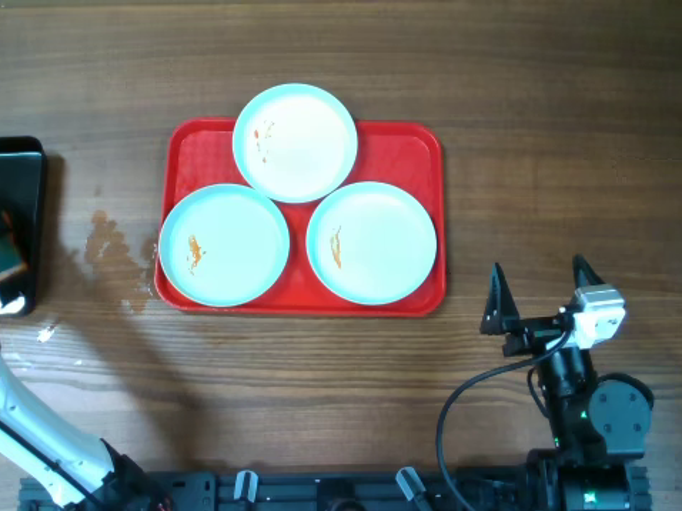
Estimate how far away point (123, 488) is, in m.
0.681
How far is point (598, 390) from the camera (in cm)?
59.3
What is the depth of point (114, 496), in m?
0.680
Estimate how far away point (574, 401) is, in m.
0.629
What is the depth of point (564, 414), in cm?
66.3
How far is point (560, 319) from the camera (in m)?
0.683
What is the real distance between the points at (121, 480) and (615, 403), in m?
0.490
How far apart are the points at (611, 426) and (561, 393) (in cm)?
8.9
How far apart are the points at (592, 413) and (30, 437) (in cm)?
51.0
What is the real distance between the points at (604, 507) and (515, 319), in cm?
19.6
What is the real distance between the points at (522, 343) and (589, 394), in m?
0.098
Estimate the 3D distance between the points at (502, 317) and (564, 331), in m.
0.065
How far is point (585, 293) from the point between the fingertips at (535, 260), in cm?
7.0
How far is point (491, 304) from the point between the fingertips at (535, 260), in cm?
7.3
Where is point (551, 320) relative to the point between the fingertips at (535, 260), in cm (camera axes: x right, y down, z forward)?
-0.5, 6.2, -6.1
